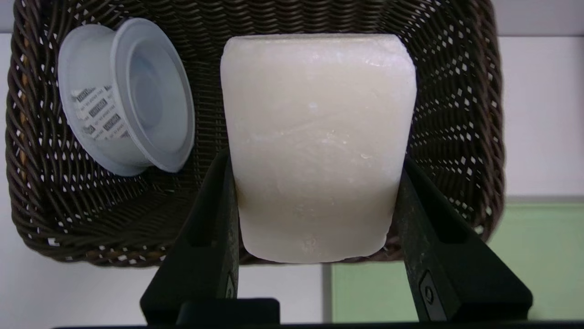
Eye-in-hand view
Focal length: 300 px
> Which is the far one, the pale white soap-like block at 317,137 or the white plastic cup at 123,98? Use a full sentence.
Depth comparison of the pale white soap-like block at 317,137 and the white plastic cup at 123,98: the farther is the white plastic cup.
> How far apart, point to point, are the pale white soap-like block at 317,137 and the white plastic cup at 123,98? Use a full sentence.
Going straight from the pale white soap-like block at 317,137 to the white plastic cup at 123,98 covers 13.0 cm.
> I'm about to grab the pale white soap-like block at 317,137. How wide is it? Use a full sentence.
To fit around the pale white soap-like block at 317,137, the fingers should spread 6.5 cm.
